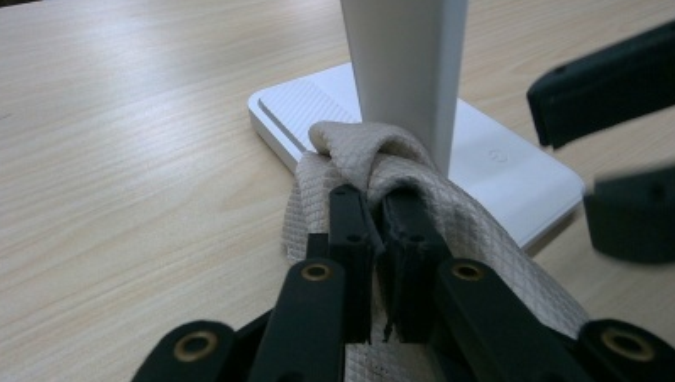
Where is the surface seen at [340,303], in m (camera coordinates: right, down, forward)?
(0.001, 0.019, 0.062)

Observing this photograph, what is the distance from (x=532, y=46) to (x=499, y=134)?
0.155 metres

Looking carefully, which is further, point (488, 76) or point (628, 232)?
point (488, 76)

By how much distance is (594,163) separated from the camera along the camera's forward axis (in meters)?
0.219

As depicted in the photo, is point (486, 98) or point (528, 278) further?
point (486, 98)

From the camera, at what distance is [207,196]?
199 mm

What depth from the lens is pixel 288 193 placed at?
20.1 centimetres

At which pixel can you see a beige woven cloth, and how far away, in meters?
(479,239), 0.102 meters

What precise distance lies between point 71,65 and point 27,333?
0.739 feet

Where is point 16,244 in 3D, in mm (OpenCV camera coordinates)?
(-156, 26, 178)

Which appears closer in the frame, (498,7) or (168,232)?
(168,232)

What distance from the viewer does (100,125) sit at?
23.8 centimetres

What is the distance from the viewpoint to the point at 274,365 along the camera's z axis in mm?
50

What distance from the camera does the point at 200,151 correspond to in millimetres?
223

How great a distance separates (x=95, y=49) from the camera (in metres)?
0.304

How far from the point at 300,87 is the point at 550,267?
0.171 meters

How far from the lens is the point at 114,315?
0.510 ft

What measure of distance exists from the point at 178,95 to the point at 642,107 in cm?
25.9
